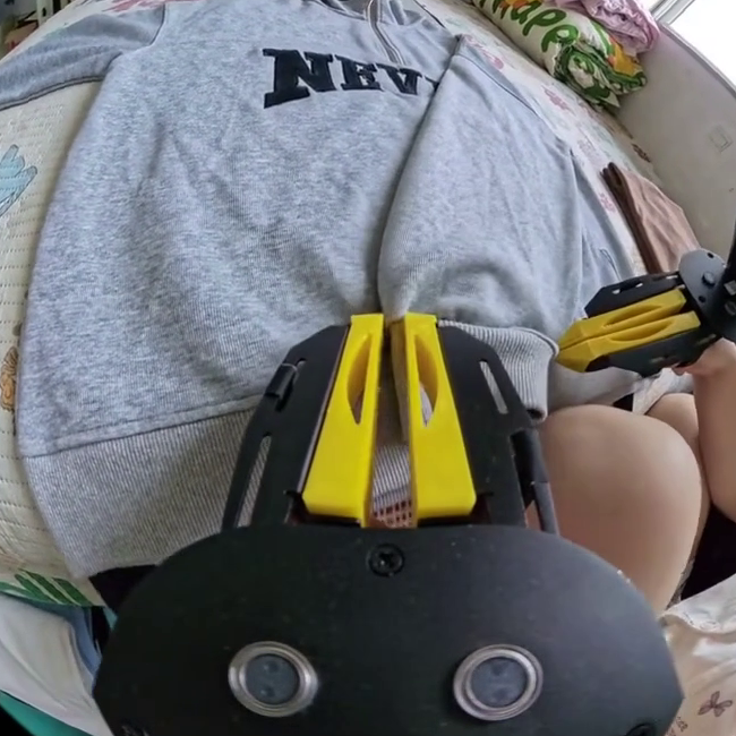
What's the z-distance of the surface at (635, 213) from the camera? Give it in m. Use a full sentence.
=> The estimated depth of the surface at (635, 213) from the camera is 0.542 m.
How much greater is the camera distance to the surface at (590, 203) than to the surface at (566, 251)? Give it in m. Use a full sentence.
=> Taking the surface at (566, 251) as the reference, the surface at (590, 203) is farther away by 0.136 m.
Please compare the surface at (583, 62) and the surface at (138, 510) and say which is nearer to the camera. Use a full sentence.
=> Of the surface at (583, 62) and the surface at (138, 510), the shallower in depth is the surface at (138, 510).
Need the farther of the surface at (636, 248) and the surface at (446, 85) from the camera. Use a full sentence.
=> Depth comparison of the surface at (636, 248) and the surface at (446, 85): the farther is the surface at (636, 248).
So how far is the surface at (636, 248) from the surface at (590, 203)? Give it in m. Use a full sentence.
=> The straight-line distance between the surface at (636, 248) and the surface at (590, 203) is 0.195 m.
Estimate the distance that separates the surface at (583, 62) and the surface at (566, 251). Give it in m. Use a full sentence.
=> The distance separating the surface at (583, 62) and the surface at (566, 251) is roughly 1.566 m.
